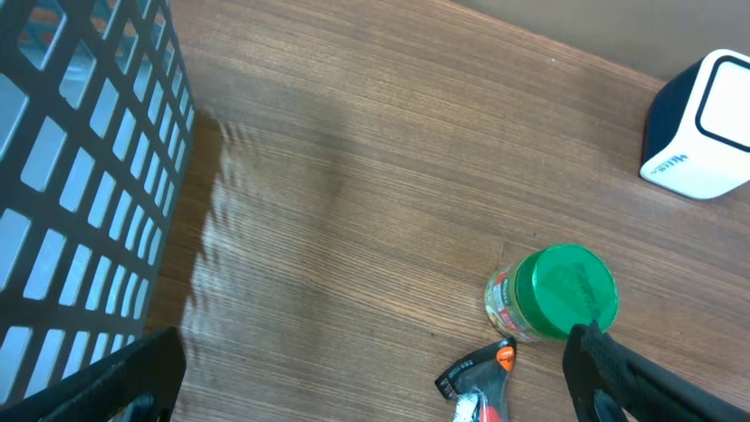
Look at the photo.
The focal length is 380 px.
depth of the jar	25 centimeters
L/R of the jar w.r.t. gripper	right
